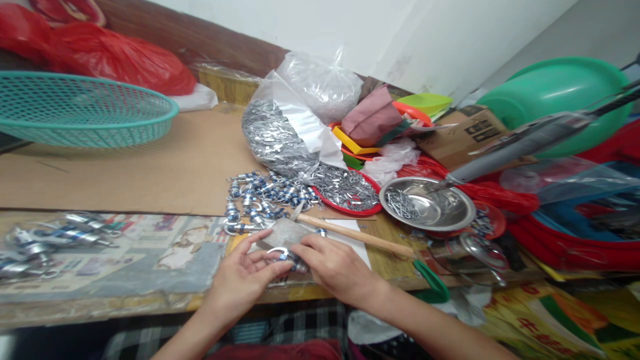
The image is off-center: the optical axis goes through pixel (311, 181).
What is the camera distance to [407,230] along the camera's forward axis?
0.421 meters

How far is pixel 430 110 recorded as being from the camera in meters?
0.558

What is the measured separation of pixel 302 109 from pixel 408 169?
41.4cm

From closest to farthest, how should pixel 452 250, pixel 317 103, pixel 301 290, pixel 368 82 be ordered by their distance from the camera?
pixel 301 290
pixel 452 250
pixel 317 103
pixel 368 82

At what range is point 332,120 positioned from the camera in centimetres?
57.4

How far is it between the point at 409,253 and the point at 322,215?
19.6cm

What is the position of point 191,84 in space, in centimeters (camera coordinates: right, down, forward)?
(-40.5, -43.4, 53.4)

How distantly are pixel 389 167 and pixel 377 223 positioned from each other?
23.7cm

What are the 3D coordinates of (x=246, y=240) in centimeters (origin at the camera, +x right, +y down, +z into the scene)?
(-9.3, 11.2, 22.5)

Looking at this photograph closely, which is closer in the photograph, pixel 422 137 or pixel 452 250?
pixel 452 250

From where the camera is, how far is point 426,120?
470 millimetres

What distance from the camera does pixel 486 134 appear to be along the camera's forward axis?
41.2 cm

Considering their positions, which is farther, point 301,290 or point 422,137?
point 422,137

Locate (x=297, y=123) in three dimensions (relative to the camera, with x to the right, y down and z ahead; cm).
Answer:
(-3.8, -20.6, 42.5)

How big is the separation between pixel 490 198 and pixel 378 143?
381 mm

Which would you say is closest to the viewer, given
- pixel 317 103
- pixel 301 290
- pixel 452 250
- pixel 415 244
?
pixel 301 290

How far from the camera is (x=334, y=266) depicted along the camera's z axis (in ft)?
0.567

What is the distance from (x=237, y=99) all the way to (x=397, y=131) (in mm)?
684

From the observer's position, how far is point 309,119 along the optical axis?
448 mm

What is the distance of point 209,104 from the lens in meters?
0.589

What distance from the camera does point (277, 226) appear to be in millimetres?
272

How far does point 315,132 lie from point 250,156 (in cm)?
22.1

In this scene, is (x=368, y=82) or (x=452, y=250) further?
(x=368, y=82)
